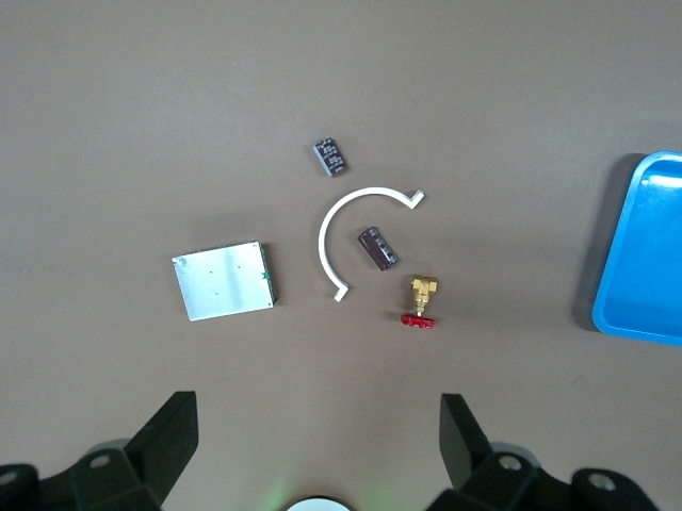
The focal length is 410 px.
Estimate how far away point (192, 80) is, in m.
0.577
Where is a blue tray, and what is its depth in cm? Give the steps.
Position in the image: (637, 303)
Opposite edges: (637, 166), (637, 339)
Size in pixels = 339 - 166 = 173 px
True size ≈ 24.7 cm
Depth = focal length * true size / size in pixels = 410 * 24.7 / 173 = 58.5 cm
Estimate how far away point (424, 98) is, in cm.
57.0
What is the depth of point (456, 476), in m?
0.129
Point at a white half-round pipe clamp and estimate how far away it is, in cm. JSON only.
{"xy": [377, 191], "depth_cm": 58.5}
